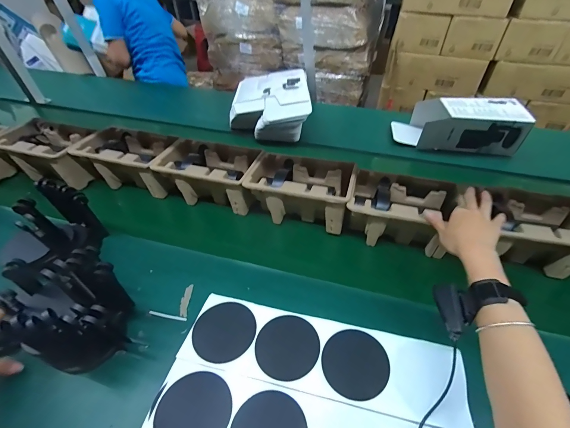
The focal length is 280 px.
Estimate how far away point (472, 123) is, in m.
0.82
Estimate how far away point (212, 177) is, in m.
0.62
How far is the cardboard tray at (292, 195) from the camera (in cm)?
63.0
